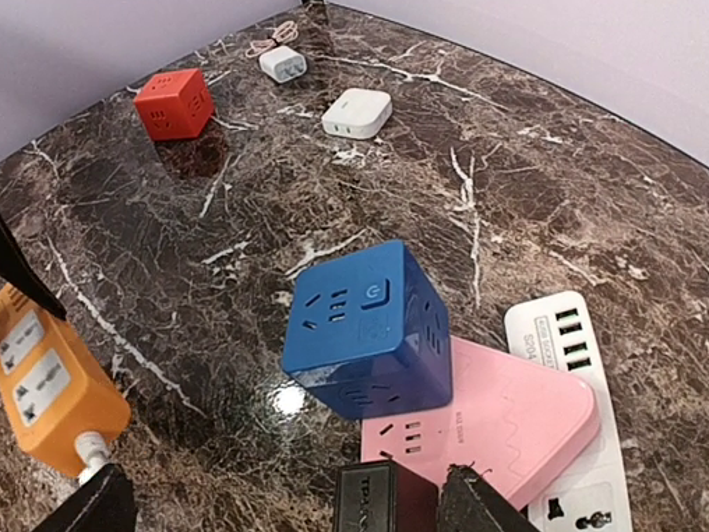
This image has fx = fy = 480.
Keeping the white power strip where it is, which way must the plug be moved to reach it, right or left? right
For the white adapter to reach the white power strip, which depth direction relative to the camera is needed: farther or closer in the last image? closer
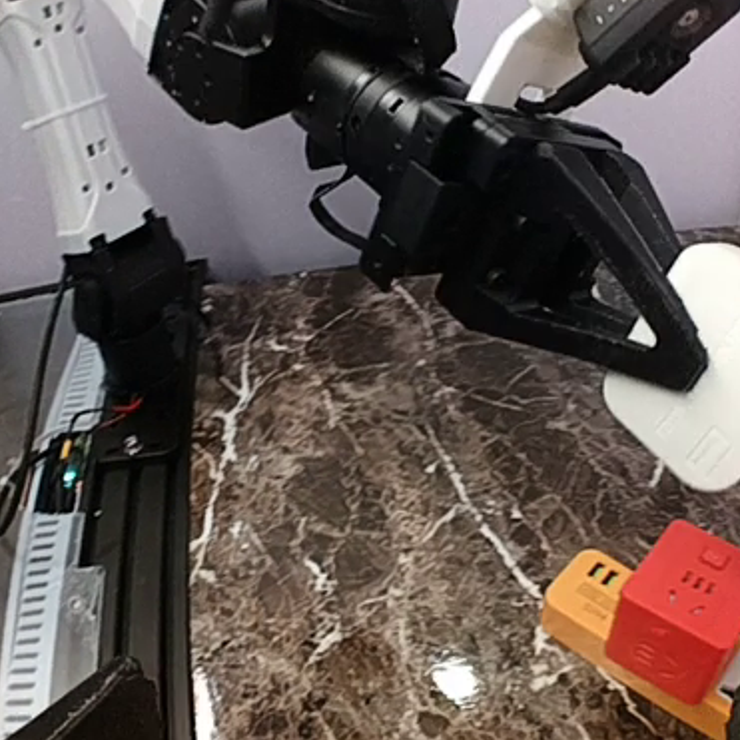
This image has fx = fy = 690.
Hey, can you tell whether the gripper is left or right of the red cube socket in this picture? left
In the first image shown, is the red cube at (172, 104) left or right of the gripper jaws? left
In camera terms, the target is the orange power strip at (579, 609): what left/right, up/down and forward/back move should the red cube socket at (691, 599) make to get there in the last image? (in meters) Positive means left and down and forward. 0.039, 0.026, 0.065
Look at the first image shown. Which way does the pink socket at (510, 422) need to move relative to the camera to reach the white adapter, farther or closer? farther
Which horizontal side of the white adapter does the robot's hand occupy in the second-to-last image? left
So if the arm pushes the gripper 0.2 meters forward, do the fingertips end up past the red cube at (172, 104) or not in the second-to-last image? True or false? false
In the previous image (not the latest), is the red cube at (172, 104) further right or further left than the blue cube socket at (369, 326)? left
